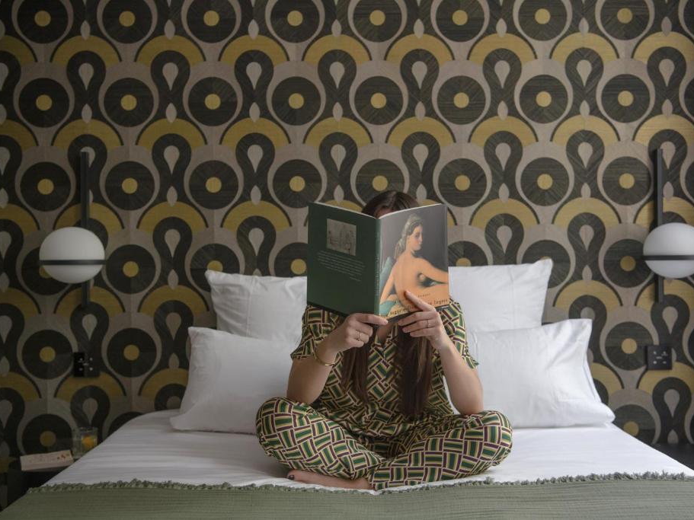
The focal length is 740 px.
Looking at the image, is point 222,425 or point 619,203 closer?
point 222,425

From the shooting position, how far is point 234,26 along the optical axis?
297 cm

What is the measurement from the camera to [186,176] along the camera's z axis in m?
2.98

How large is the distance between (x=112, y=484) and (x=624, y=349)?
204cm

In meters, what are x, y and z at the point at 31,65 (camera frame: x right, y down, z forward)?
(-1.26, -0.78, 2.97)

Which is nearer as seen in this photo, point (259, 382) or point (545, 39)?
point (259, 382)

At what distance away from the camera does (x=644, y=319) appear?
295 cm

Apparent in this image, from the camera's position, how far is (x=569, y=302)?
9.68 ft

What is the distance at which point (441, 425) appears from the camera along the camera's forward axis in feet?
6.79

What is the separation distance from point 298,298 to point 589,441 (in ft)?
3.72

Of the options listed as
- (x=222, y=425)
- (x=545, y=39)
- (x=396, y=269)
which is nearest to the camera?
(x=396, y=269)

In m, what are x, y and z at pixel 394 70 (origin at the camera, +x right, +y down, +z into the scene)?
(0.19, -0.76, 2.96)

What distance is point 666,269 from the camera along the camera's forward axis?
109 inches

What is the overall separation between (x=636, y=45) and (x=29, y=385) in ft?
9.17

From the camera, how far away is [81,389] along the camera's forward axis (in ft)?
9.81

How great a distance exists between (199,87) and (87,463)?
1536 mm

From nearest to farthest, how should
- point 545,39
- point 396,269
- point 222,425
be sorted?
point 396,269 → point 222,425 → point 545,39

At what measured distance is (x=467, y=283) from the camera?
2734 mm

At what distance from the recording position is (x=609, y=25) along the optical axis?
115 inches

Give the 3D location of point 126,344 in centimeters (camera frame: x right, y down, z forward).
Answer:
(-89, 34, 299)

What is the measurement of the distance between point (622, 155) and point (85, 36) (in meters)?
2.21

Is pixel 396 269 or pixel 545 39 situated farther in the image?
pixel 545 39

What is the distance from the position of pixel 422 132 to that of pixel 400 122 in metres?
0.10
